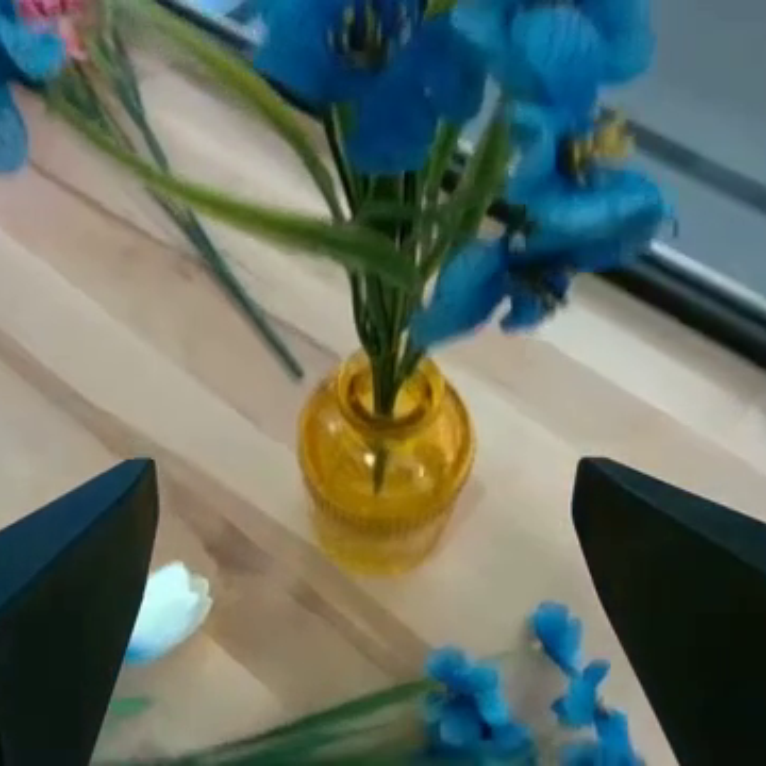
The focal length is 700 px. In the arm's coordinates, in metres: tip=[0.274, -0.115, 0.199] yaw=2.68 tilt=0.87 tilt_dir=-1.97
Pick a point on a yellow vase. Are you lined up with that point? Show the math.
Yellow vase: pixel (386, 464)
Where the gripper would land, going straight down: (389, 675)
Gap right in the picture ≈ 0.001 m
Gap up in the picture ≈ 0.055 m
Picture right, in the arm's axes = (cos(yaw), sin(yaw)) = (cos(2.68), sin(2.68)) = (-0.895, 0.445)
Picture up, in the arm's axes = (-sin(yaw), cos(yaw)) = (-0.445, -0.895)
Move = gap right × picture right + gap up × picture up = 0.001 × (-0.895, 0.445) + 0.055 × (-0.445, -0.895) = (-0.025, -0.049) m
Goal = tip + move = (0.274, -0.115) + (-0.025, -0.049) = (0.249, -0.164) m
Length of the move = √((-0.025)² + (-0.049)²) = 0.055 m
Lined up (within 0.02 m)? 0.055 ≥ 0.02, so no
